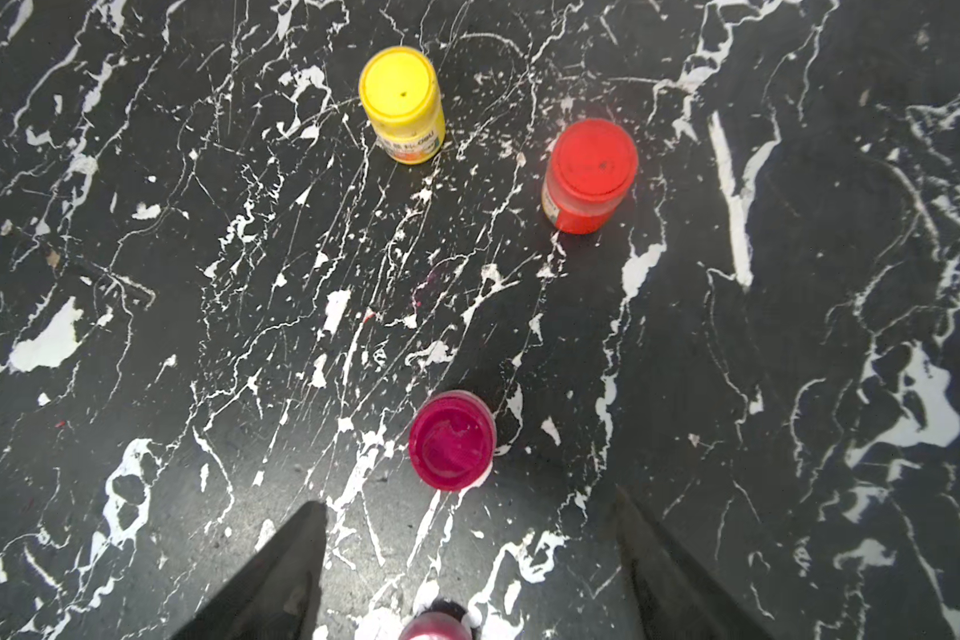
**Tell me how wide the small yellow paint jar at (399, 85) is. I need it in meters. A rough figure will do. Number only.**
0.03

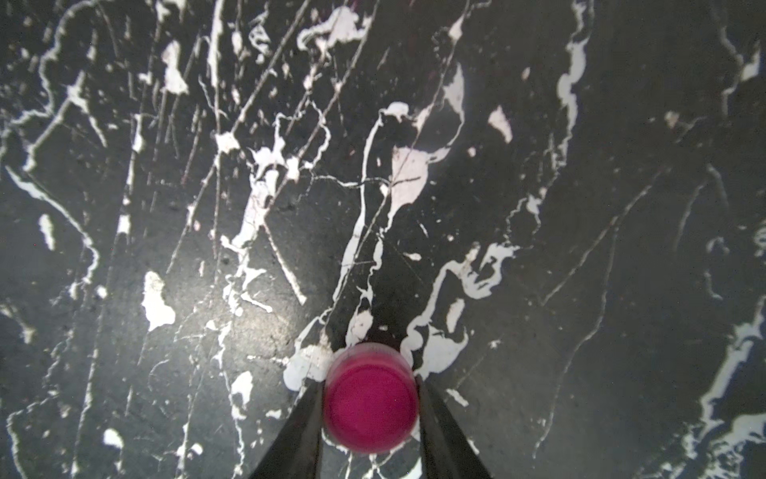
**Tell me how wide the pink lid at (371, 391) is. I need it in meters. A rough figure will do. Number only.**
0.03

